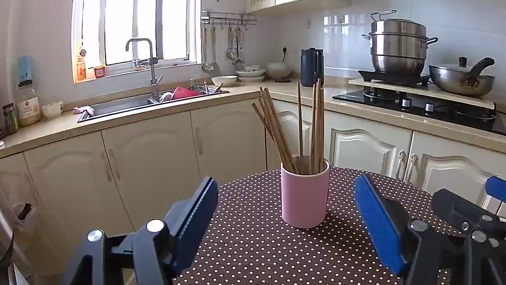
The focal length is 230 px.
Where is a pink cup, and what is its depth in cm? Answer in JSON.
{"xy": [303, 192], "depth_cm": 35.5}
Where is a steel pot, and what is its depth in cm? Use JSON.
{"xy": [453, 78], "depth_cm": 69.2}
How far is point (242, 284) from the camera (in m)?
0.256
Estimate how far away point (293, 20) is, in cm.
176.2
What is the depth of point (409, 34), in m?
0.838
